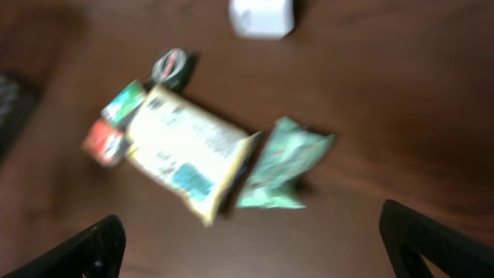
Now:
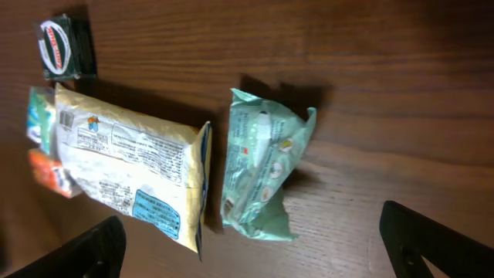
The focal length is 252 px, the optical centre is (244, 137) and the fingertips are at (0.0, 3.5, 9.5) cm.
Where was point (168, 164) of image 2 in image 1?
[223, 147]
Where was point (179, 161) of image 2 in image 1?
[233, 146]
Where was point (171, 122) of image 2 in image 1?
[234, 125]
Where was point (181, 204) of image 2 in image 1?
[221, 175]
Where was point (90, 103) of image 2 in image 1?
[180, 100]
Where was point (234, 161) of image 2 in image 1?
[268, 159]
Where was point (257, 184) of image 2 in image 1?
[285, 167]
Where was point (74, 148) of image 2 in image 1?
[149, 123]
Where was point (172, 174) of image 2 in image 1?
[224, 153]
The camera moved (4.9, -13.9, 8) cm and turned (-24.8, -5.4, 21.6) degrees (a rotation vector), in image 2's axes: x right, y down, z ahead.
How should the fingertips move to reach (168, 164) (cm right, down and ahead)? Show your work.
Match in image 1: (223, 147)
Lens distortion: small
With the camera's turn undone = (223, 147) rotated by (24.8, 5.4, -21.6) degrees = (230, 39)
Disparity in y = 39 - 164 = -125 px
Pixels from centre = 39 - 137 = -98 px
Depth = (focal length · move down - pixels from centre · move ahead) / disparity = (252 · (-13.9) - (-98) · 8) / (-125) = (-3502.8 - (-784)) / (-125) = -2718.8 / (-125) = 21.8 cm
Right of the camera = (x - centre x) · depth / focal length = (168 - 244) · 21.8 / 252 = -6.6 cm
Down from the camera = (y - centre y) · depth / focal length = (164 - 137) · 21.8 / 252 = 2.3 cm
From the fingertips = (right, down, depth) - fingertips = (-6.6, 2.3, 21.8) - (0.0, 3.5, 9.5) = (-6.6, -1.2, 12.3) cm
Between the fingers? no
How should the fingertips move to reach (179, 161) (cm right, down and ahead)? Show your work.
Match in image 1: (233, 146)
Lens distortion: small
With the camera's turn undone = (233, 146) rotated by (24.8, 5.4, -21.6) degrees = (239, 33)
Disparity in y = 33 - 161 = -128 px
Pixels from centre = 33 - 137 = -104 px
Depth = (focal length · move down - pixels from centre · move ahead) / disparity = (252 · (-13.9) - (-104) · 8) / (-128) = (-3502.8 - (-832)) / (-128) = -2670.8 / (-128) = 20.9 cm
Right of the camera = (x - centre x) · depth / focal length = (179 - 244) · 20.9 / 252 = -5.4 cm
Down from the camera = (y - centre y) · depth / focal length = (161 - 137) · 20.9 / 252 = 2.0 cm
From the fingertips = (right, down, depth) - fingertips = (-5.4, 2.0, 20.9) - (0.0, 3.5, 9.5) = (-5.4, -1.5, 11.4) cm
Between the fingers? no
